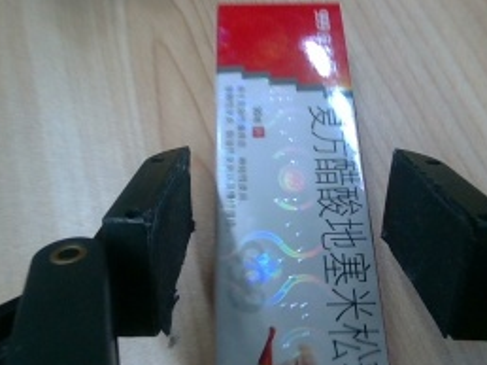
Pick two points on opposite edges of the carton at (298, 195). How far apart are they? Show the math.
True size ≈ 3.9 cm
Endpoints: (218, 195), (367, 195)
Size in pixels = 367 − 218 = 149 px
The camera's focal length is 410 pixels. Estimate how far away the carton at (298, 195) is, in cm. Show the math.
Distance from the camera = focal length × true size ÷ size in pixels = 410 × 3.9 ÷ 149 = 10.7 cm
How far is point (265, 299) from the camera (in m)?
0.097
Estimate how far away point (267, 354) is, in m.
0.093
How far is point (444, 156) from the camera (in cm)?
13.7
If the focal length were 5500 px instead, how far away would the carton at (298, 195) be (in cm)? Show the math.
Distance from the camera = focal length × true size ÷ size in pixels = 5500 × 3.9 ÷ 149 = 144.0 cm
